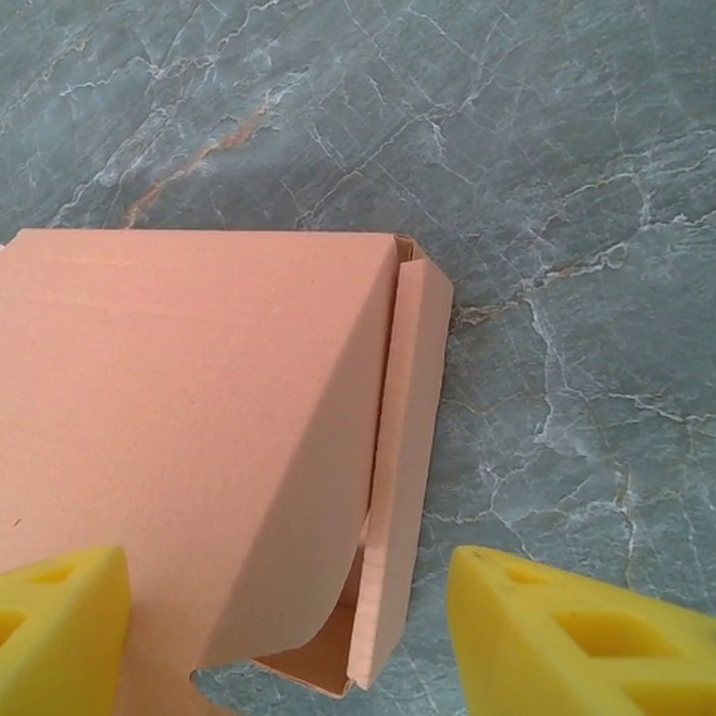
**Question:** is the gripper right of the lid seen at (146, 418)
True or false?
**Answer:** True

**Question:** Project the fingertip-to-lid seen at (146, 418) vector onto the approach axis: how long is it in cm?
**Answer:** The lid seen at (146, 418) is 4 cm ahead.

